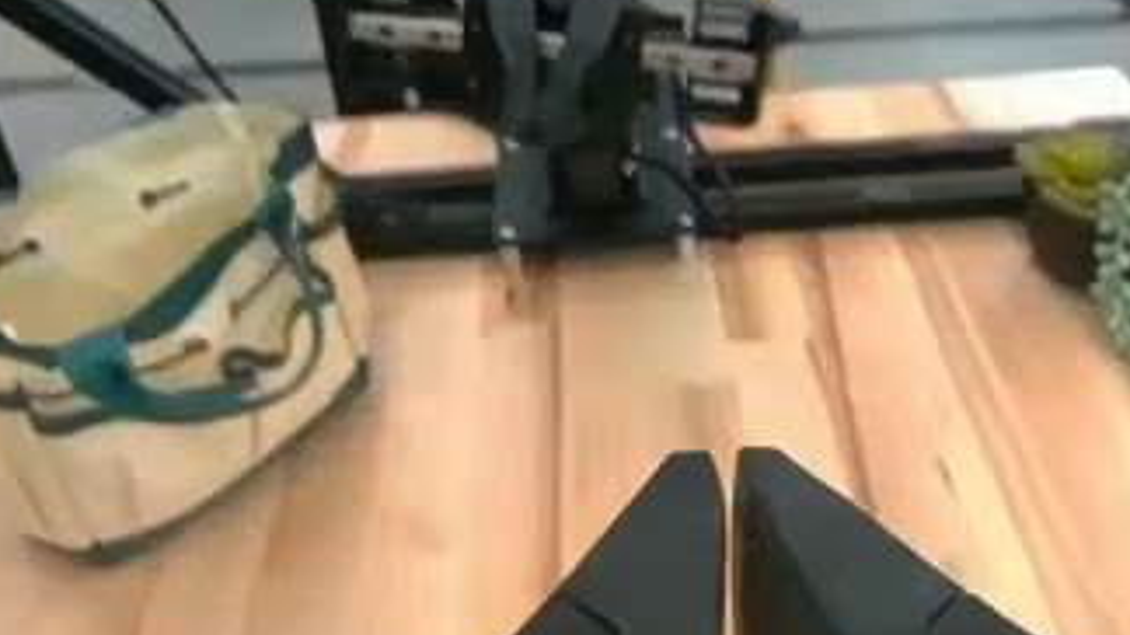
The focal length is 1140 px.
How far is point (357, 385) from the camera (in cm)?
60.4
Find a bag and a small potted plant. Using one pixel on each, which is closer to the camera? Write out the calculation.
Bag: at (137, 308), depth ~ 44.7 cm
Small potted plant: at (1124, 190), depth ~ 59.9 cm
Depths: 44.7 < 59.9
Closer: bag
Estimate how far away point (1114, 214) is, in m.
0.597
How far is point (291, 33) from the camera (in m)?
3.061
